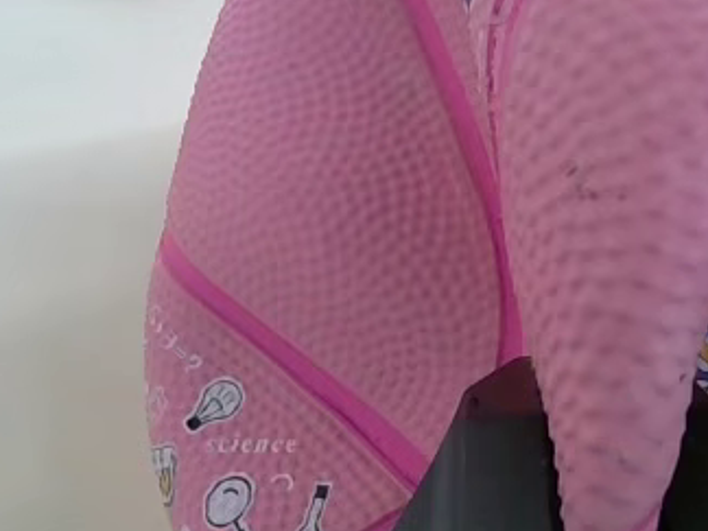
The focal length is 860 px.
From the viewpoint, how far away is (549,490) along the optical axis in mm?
62

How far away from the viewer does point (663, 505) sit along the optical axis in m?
0.06

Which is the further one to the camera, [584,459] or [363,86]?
[363,86]

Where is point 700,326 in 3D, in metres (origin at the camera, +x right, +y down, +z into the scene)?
(0.025, 0.004, 0.059)

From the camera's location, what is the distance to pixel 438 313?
11.5 centimetres

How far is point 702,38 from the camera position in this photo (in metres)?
0.06

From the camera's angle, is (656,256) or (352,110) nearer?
(656,256)

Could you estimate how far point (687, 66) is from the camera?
0.06 meters

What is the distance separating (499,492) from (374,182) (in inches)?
2.60

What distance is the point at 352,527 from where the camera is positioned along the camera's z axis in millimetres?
112

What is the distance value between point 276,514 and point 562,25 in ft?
0.26

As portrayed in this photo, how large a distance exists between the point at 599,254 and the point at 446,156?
57 millimetres

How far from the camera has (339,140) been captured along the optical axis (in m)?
0.12

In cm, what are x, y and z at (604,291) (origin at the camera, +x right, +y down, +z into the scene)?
(1.8, 0.2, 6.0)

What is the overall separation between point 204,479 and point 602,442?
0.276 feet

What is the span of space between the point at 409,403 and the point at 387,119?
39mm

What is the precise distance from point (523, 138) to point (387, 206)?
0.05m

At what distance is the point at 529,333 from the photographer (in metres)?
0.07

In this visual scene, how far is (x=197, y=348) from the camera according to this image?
13.8 cm

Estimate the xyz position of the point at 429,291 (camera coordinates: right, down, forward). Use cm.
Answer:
(1.0, 0.4, 11.6)
